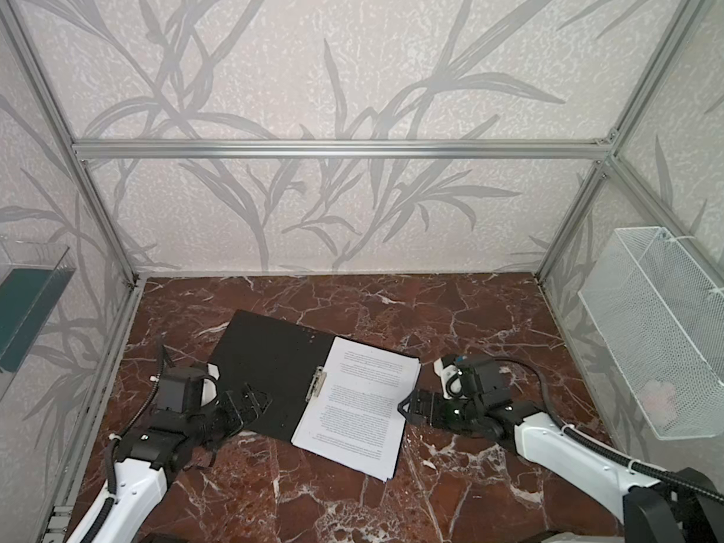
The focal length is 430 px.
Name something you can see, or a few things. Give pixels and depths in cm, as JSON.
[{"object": "white wire mesh basket", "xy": [668, 356], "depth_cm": 81.4}]
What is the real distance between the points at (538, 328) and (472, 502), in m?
0.513
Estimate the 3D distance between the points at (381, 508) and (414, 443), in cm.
15.5
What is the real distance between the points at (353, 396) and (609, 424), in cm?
59.9
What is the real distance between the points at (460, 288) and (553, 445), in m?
0.700
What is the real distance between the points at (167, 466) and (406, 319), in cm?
74.2
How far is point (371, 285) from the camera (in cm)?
121.6
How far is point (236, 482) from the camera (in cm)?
86.9
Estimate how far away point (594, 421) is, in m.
0.964
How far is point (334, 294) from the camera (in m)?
1.198
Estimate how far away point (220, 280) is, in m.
1.234
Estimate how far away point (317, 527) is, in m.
0.817
